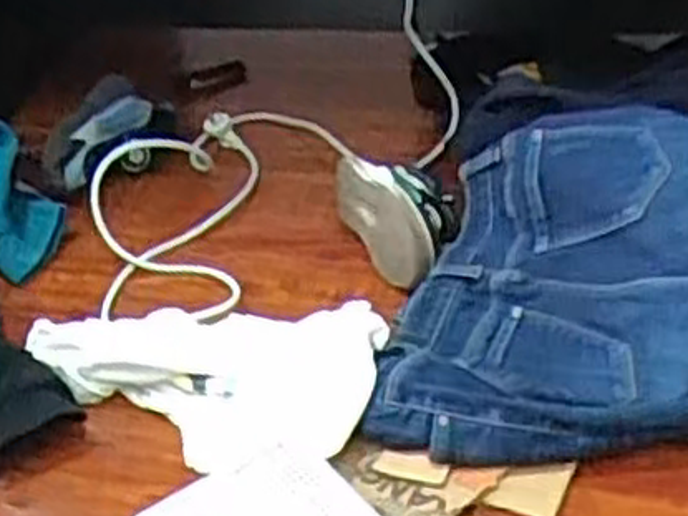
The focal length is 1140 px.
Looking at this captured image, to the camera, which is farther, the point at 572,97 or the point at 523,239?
the point at 572,97

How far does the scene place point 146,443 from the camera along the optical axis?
102.4 cm

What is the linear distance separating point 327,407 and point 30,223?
0.511 m

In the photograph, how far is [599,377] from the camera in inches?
37.87

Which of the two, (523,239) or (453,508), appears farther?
(523,239)

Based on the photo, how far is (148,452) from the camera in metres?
1.014

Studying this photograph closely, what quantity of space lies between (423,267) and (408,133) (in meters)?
0.339

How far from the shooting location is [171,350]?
106.3 centimetres

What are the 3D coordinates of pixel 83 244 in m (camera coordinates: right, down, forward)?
(-0.293, -0.015, 1.281)

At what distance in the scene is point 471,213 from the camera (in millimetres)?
1163

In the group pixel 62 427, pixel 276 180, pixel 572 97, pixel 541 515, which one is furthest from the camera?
pixel 276 180

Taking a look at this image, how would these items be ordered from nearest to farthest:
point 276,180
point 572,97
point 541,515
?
point 541,515 → point 572,97 → point 276,180

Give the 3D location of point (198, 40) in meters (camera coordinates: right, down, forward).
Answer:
(-0.196, -0.291, 1.537)

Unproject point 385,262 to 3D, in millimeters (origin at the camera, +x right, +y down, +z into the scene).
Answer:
(43, 5, 1181)

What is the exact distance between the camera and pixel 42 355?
1071 millimetres

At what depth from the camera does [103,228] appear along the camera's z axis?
4.174 ft

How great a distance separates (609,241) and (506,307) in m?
0.111

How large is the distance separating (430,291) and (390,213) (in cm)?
11.5

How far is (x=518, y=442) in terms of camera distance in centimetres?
92.5

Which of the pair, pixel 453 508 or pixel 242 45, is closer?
pixel 453 508

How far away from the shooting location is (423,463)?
0.943m

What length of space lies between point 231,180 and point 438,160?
0.286 metres

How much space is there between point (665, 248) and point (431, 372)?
8.97 inches
